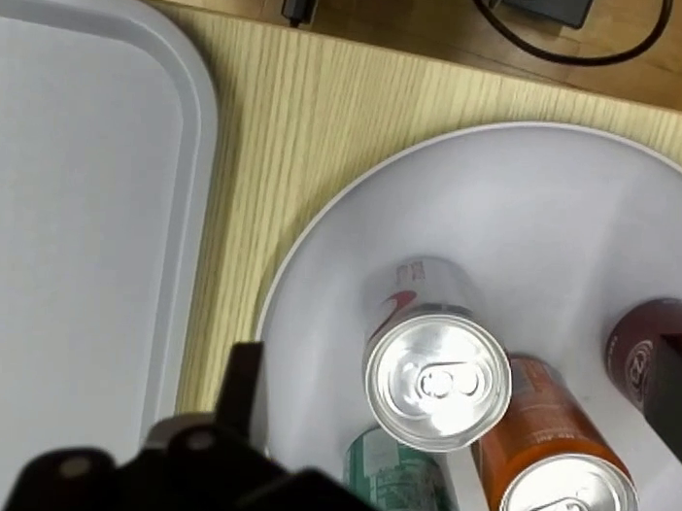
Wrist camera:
In a copy of this image mirrored top-to-bottom, is the green can near 392,475 to the left or right of the orange can near 553,472?
Options: left | right
Answer: left
Would a gripper nudging the orange can near 553,472 straight to the image's closest side edge push it left or right?
Options: right | left
Answer: right
Hit the round grey plate near 583,229 sideways toward the farthest side edge of the frame. Which way is that, right or left?
Options: right | left
Answer: left
With the camera turning leftward, would whatever is at the centre of the current view leave the shot later or earlier than the round grey plate near 583,229?
Options: later | earlier
Answer: later
